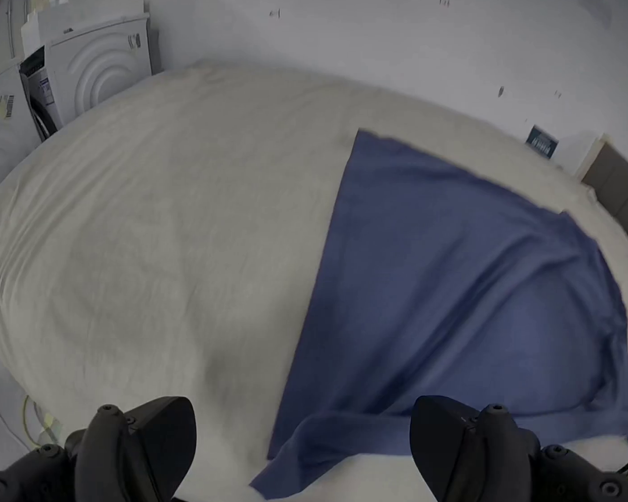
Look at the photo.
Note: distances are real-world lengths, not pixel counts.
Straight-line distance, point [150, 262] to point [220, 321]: 0.097 m.
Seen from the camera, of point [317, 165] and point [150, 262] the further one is point [317, 165].
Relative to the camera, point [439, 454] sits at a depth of 0.061 m.
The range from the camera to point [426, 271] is 0.236 m.
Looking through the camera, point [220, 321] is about 0.181 m away.
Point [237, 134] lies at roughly 0.376 m from the camera.
